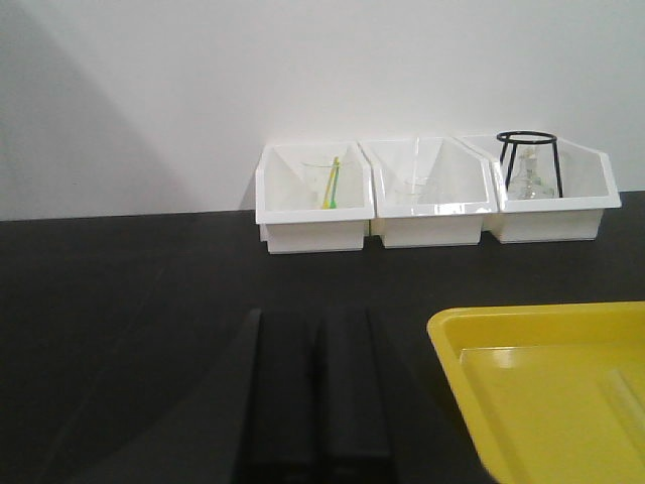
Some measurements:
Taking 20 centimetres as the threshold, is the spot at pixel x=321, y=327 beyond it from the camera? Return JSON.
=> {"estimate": false}
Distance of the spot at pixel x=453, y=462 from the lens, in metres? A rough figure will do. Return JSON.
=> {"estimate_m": 0.07}
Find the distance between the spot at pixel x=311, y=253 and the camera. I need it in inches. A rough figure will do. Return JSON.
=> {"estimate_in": 27}
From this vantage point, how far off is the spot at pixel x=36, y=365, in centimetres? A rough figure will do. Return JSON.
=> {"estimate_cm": 46}
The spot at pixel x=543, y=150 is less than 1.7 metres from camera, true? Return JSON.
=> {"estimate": true}
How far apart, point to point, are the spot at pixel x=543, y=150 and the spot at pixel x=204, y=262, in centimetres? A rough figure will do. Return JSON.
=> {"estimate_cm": 51}
